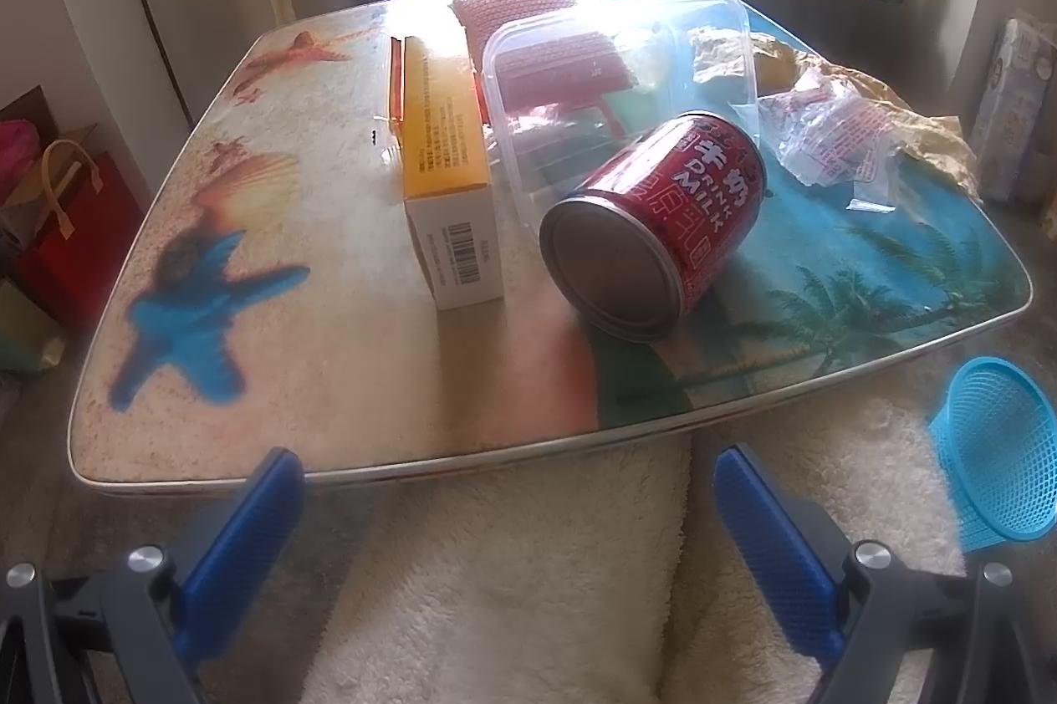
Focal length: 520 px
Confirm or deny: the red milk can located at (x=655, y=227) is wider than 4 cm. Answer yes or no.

Yes.

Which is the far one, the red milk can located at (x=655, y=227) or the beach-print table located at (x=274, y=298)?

beach-print table

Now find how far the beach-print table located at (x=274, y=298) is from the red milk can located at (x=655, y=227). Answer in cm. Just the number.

18.1

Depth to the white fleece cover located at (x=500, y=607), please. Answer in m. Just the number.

0.157

